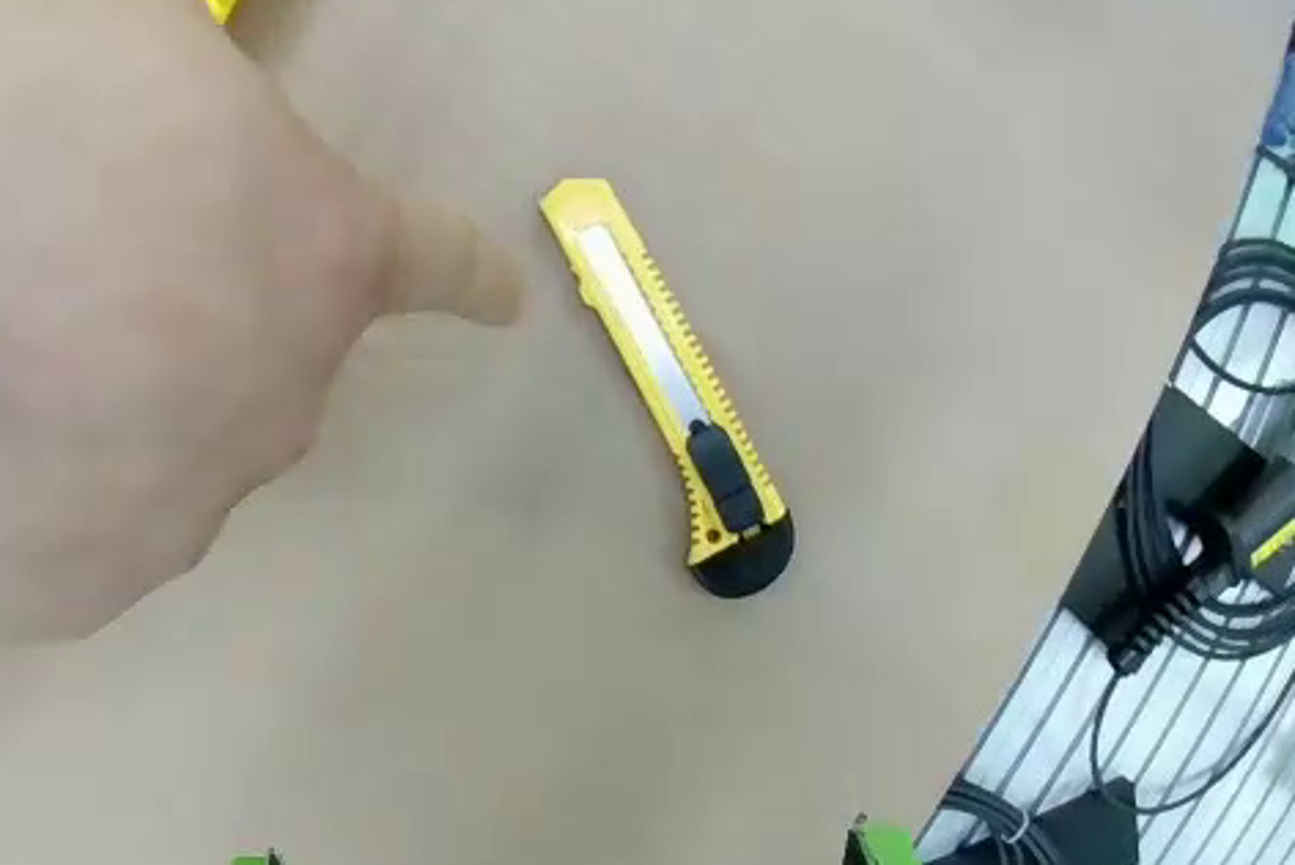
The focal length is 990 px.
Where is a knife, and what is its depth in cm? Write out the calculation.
Position in the image: (670, 385)
Edges: (591, 178), (759, 590)
Apparent size = √((759 − 591)² + (590 − 178)²) = 445 px
Physical size ≈ 14.4 cm
Distance = focal length × physical size / apparent size = 990 × 14.4 / 445 = 32.0 cm
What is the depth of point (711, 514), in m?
0.32
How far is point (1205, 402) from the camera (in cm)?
45.7
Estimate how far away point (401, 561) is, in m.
0.33
